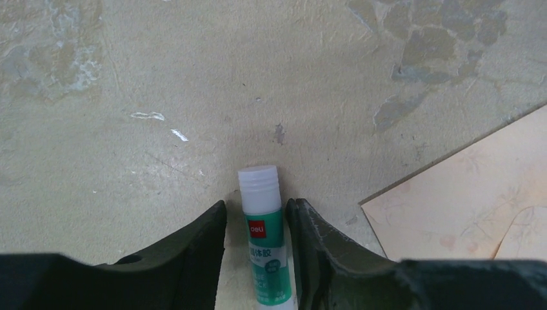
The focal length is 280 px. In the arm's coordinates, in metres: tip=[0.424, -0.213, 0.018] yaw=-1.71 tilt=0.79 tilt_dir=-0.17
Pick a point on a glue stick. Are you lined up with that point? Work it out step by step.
Glue stick: at (258, 182)
Spot straight below the gripper: (262, 202)
Gap right in the picture ≈ -0.002 m
Gap up in the picture ≈ 0.013 m
Picture right, in the arm's axes = (cos(yaw), sin(yaw)) = (cos(-1.71), sin(-1.71)) = (-0.139, -0.990)
Picture up, in the arm's axes = (-sin(yaw), cos(yaw)) = (0.990, -0.139)
Move = gap right × picture right + gap up × picture up = -0.002 × (-0.139, -0.990) + 0.013 × (0.990, -0.139) = (0.013, 0.000) m
Target = tip + move = (0.424, -0.213) + (0.013, 0.000) = (0.437, -0.213) m
Distance to move = √(0.013² + 0.000²) = 0.013 m
Lined up (within 0.02 m)? 0.013 < 0.02, so yes
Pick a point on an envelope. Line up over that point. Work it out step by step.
Envelope: at (464, 212)
Spot straight below the gripper: (262, 202)
Gap right in the picture ≈ 0.115 m
Gap up in the picture ≈ -0.007 m
Picture right, in the arm's axes = (cos(yaw), sin(yaw)) = (cos(-1.71), sin(-1.71)) = (-0.139, -0.990)
Picture up, in the arm's axes = (-sin(yaw), cos(yaw)) = (0.990, -0.139)
Move = gap right × picture right + gap up × picture up = 0.115 × (-0.139, -0.990) + (-0.007) × (0.990, -0.139) = (-0.023, -0.113) m
Target = tip + move = (0.424, -0.213) + (-0.023, -0.113) = (0.401, -0.326) m
Distance to move = √((-0.023)² + (-0.113)²) = 0.115 m
Lined up before the move (within 0.02 m)? 0.115 ≥ 0.02, so no
